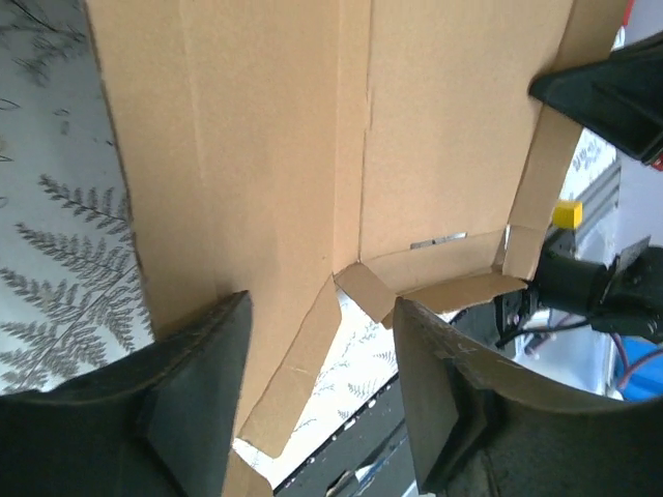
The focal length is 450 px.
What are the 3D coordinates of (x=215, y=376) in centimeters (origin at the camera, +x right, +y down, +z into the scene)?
(-2.8, 3.1, 10.7)

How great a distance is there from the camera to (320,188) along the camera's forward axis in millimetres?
224

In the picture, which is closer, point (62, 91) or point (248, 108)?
point (248, 108)

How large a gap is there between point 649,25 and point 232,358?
732 mm

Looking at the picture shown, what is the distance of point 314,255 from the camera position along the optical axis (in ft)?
0.780

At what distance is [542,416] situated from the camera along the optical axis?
0.163ft

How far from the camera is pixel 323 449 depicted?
312 mm

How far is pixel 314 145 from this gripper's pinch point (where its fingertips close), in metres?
0.086

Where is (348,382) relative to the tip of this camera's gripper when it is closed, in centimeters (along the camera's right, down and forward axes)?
(1.6, 7.6, 17.0)

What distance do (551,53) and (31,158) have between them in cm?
28.6

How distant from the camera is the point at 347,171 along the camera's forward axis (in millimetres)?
248

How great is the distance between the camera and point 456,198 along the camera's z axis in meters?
0.299

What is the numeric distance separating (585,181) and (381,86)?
487mm

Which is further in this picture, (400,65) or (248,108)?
(400,65)

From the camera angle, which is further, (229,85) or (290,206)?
(290,206)

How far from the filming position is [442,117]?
0.859 ft

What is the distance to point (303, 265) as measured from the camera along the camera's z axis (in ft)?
0.731

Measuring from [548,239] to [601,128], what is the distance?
11.09 inches

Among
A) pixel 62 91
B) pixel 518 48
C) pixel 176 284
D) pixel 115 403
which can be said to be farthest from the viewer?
pixel 518 48

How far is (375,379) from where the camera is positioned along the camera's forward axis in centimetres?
34.1

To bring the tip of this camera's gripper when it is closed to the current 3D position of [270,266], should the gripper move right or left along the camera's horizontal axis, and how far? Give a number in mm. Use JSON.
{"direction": "left", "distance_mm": 21}

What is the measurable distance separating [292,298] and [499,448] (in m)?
0.165

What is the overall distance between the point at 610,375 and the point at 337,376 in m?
0.847

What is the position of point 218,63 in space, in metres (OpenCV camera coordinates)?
(-0.030, -0.048, 0.116)

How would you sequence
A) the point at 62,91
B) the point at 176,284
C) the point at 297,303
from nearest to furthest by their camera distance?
1. the point at 176,284
2. the point at 62,91
3. the point at 297,303

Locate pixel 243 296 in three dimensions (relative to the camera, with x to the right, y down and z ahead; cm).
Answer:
(-2.8, 1.5, 14.2)

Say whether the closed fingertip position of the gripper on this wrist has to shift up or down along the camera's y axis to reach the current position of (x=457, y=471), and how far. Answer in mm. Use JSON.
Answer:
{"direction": "down", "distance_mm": 20}
